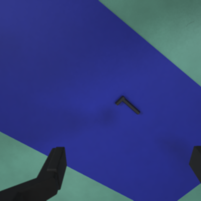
<question>Please tell me the depth of the hex key seen at (128, 104) as seen from the camera. Measure in millimeters. Roughly is fine. Answer in a sentence.</question>
<answer>The hex key seen at (128, 104) sits about 226mm away.</answer>
<question>camera to point (170, 193) distance pls
Measure in millimeters. Roughly is fine. Tell me briefly.</question>
<answer>302mm or so.</answer>
<question>Depth to point (154, 21), please. Measure in millimeters. Roughly is fine. Tell me briefly.</question>
<answer>Roughly 190mm from the viewpoint.</answer>
<question>Report the depth value at point (32, 146). Measure in millimeters. Roughly is fine. Tell me briefly.</question>
<answer>268mm or so.</answer>
<question>how far is it the hex key seen at (128, 104) to point (32, 146)
Measure in millimeters. Roughly is fine. Tell me briefly.</question>
<answer>Around 172mm.</answer>
<question>How far into the scene is point (118, 174), counting from the camera? Measure in millimeters. Roughly is fine. Tell me briefly.</question>
<answer>Roughly 287mm from the viewpoint.</answer>
